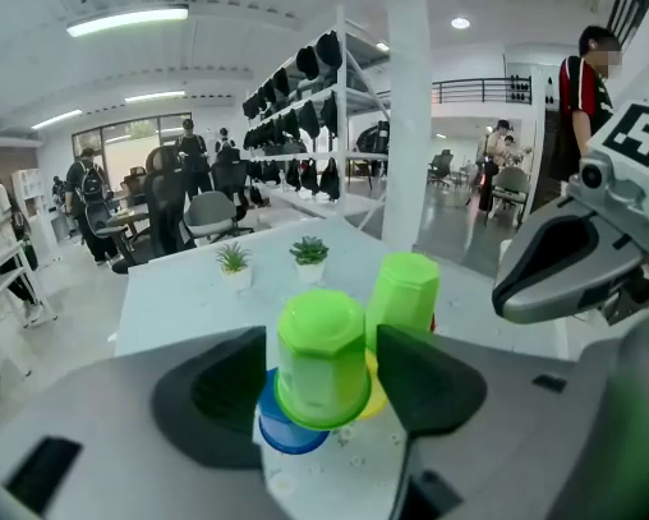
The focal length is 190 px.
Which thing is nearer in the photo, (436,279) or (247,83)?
(436,279)

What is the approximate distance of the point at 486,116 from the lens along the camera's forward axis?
359.7cm

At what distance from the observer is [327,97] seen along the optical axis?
954 millimetres

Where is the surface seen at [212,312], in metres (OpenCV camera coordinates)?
(-0.192, 0.095, 0.306)

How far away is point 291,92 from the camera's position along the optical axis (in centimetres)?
137.1

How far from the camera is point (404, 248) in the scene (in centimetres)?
157.0

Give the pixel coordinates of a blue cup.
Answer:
(288, 431)

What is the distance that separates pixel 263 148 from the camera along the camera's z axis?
2.104 meters

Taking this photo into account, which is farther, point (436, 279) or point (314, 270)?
point (314, 270)

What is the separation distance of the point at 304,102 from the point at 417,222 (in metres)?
1.288

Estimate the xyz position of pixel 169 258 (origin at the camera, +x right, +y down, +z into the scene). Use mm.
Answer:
(-427, 8, 448)

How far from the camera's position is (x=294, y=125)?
1.284 meters

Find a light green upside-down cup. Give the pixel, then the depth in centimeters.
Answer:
(323, 357), 8.3 centimeters

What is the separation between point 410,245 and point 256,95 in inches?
90.13

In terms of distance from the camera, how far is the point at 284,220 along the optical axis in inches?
103.90

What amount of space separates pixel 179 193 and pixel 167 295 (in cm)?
110.3

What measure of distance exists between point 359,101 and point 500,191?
2125 mm

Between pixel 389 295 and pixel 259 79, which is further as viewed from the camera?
pixel 259 79

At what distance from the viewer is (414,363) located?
7.1cm
